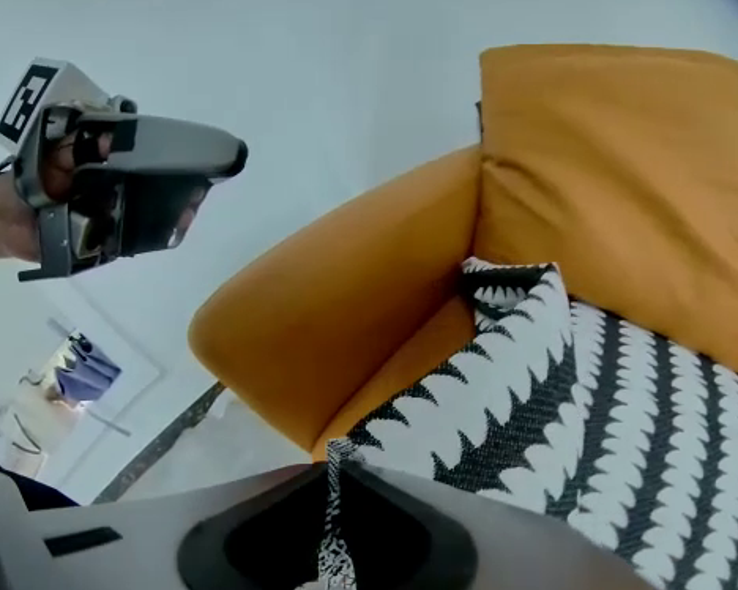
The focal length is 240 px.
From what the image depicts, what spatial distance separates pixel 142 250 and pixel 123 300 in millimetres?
676

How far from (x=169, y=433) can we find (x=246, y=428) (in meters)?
0.330

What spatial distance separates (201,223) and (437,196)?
0.664 metres

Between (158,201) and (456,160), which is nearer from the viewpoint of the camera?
(158,201)

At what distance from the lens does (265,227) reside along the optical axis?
73.6cm

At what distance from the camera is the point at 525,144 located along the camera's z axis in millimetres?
279

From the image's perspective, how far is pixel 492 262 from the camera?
0.342 metres

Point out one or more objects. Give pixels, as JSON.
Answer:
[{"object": "armrest", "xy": [338, 311]}]

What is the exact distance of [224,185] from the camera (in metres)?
0.613

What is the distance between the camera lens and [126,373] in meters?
0.524

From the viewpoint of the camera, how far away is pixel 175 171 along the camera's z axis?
108 mm

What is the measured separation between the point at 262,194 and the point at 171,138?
0.686m

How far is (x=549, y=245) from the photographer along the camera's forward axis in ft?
0.916

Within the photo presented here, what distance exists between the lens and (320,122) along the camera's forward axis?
0.703 metres

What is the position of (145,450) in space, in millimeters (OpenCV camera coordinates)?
(-854, 572, 554)

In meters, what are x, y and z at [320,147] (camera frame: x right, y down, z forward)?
(-0.149, -0.501, 0.748)

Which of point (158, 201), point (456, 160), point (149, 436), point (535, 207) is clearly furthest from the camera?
point (149, 436)

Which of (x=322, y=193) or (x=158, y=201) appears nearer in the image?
(x=158, y=201)
